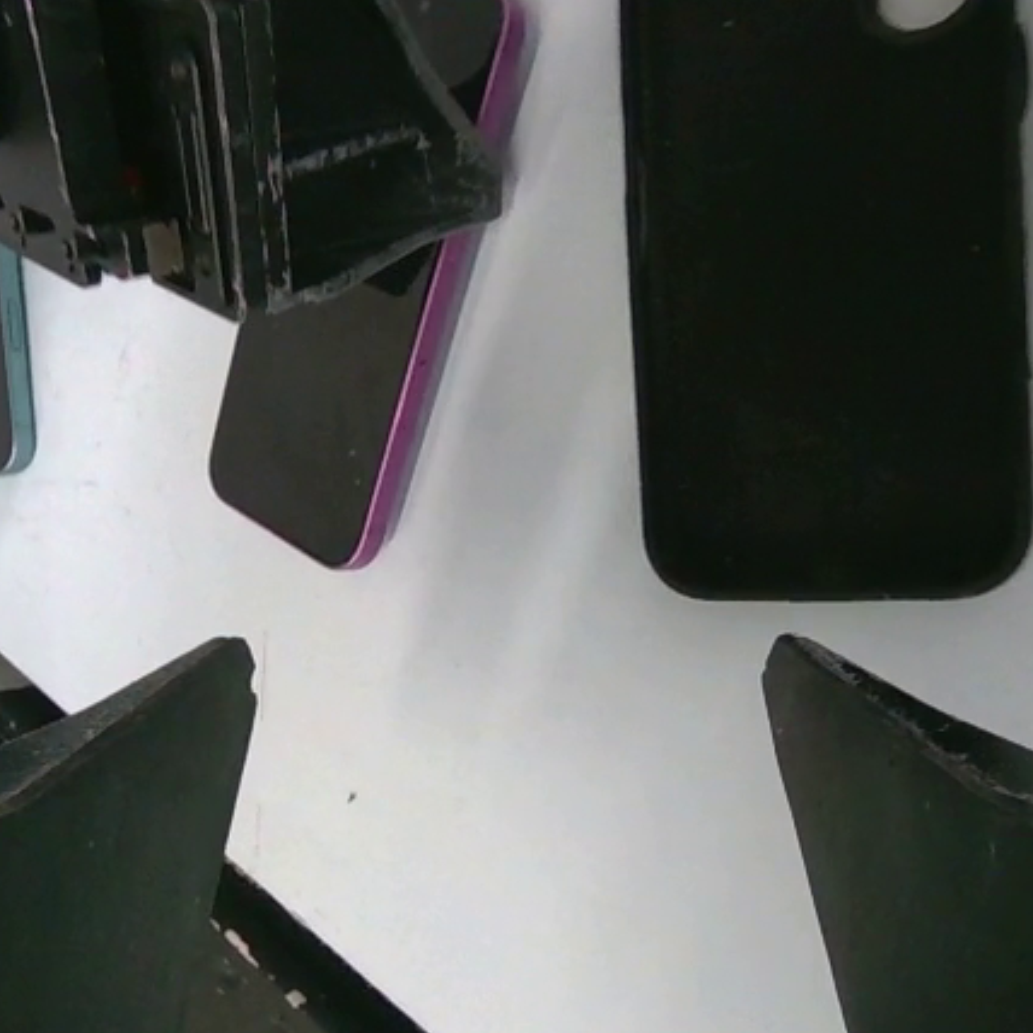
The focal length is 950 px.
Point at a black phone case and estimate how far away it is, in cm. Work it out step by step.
Pixel: (829, 187)
Edges: (632, 286), (1023, 279)
Span in the image = sqrt((1023 - 632)**2 + (286 - 279)**2) = 391 px
True span ~ 7.8 cm
Distance = focal length * true span / span in the image = 950 * 7.8 / 391 = 19.0 cm
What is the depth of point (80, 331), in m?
0.325
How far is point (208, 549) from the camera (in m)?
0.294
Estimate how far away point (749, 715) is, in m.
0.206
